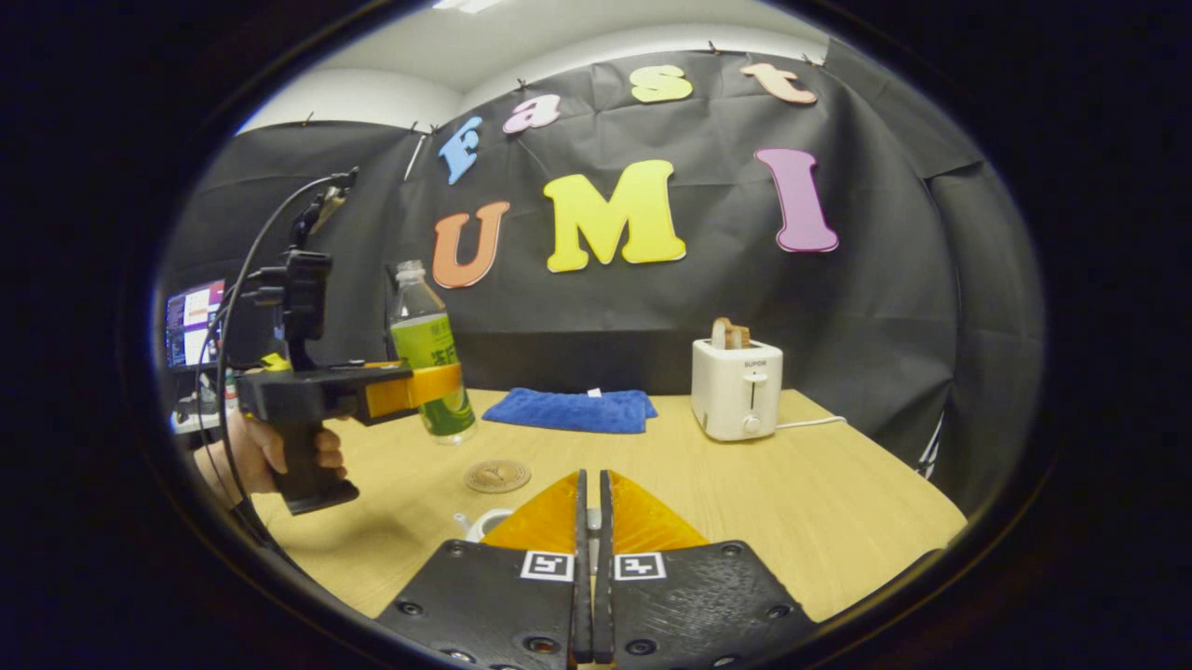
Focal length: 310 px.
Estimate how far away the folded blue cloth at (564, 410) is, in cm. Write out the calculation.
True size ≈ 37.9 cm
Edge pixels: (488, 410), (657, 412)
Size in pixels = √((657 - 488)² + (412 - 410)²) = 169 px
Distance = focal length × true size / size in pixels = 310 × 37.9 / 169 = 69.5 cm
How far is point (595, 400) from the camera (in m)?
0.711
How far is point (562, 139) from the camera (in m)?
0.720
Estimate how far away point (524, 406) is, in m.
0.698
